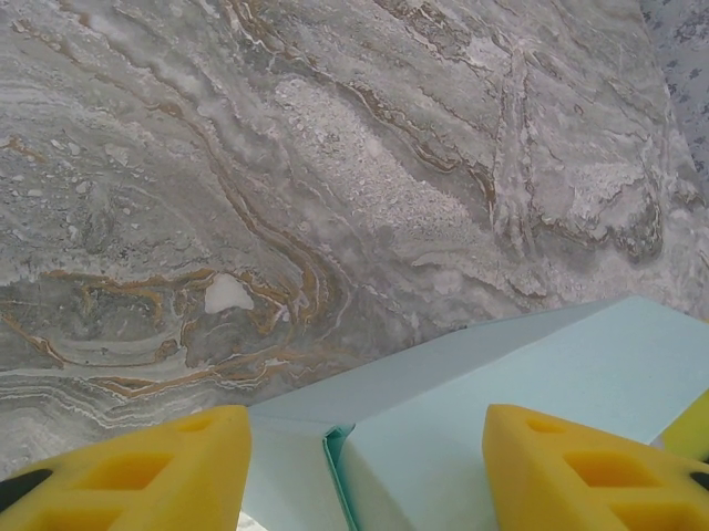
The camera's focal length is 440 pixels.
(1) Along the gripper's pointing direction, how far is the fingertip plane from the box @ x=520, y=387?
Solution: ~1.2 inches.
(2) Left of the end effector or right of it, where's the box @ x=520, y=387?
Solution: Right.
